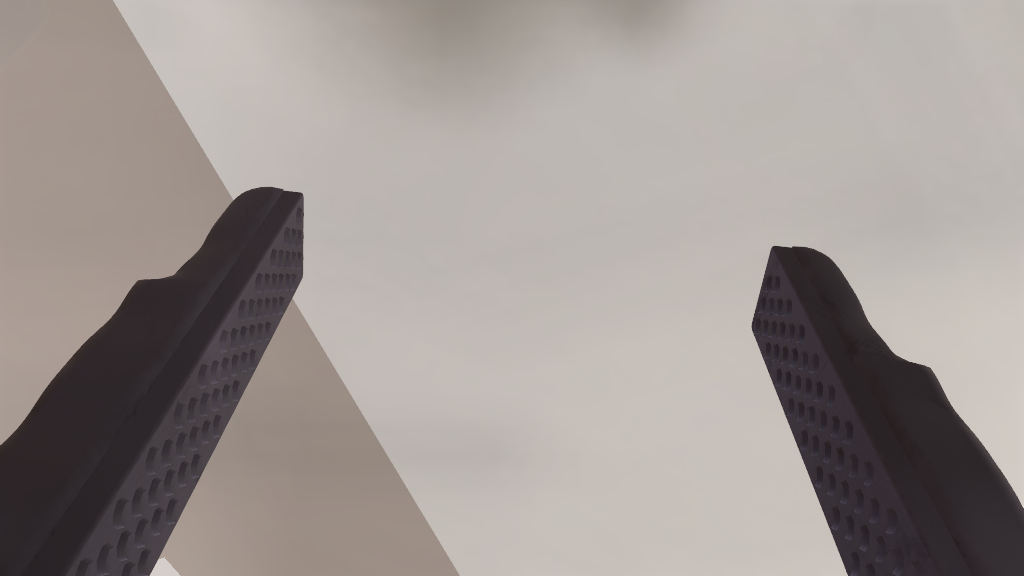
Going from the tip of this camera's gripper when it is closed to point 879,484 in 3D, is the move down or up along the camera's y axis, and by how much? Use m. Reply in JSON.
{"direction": "down", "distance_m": 0.028}

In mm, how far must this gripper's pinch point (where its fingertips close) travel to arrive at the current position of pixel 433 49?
162

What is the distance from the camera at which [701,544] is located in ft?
1.312

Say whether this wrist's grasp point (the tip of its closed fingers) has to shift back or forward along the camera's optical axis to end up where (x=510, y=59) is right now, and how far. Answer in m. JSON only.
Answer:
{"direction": "forward", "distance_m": 0.142}

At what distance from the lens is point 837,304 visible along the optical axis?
145mm

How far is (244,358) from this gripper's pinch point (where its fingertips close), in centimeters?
5.6

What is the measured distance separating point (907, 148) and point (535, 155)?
12.5 centimetres

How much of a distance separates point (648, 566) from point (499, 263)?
156mm

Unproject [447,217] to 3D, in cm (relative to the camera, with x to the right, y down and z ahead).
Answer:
(-2.3, -2.5, 33.6)

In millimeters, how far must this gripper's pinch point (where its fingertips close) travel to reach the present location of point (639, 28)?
162

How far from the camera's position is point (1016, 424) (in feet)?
1.208

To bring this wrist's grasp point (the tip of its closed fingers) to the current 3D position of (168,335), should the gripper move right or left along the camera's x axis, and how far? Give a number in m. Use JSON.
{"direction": "left", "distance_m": 0.046}

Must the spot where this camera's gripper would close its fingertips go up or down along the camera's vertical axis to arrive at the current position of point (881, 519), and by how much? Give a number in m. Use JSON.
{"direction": "down", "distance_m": 0.031}

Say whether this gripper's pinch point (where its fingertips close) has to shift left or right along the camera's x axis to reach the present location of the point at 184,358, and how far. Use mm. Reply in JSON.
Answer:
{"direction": "left", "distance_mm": 43}

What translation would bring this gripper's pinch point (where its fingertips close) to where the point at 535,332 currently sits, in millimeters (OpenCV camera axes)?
(5, 21, 188)

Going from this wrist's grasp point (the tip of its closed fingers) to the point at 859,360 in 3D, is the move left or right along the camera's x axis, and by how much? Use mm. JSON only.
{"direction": "right", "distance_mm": 44}

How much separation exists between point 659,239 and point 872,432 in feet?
0.738

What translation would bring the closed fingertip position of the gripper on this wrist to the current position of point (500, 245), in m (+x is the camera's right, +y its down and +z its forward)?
(-0.008, -0.010, 0.172)

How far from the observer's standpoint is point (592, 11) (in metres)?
0.302

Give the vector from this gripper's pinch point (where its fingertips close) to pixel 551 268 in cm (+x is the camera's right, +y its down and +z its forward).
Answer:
(1.1, -0.2, 17.6)
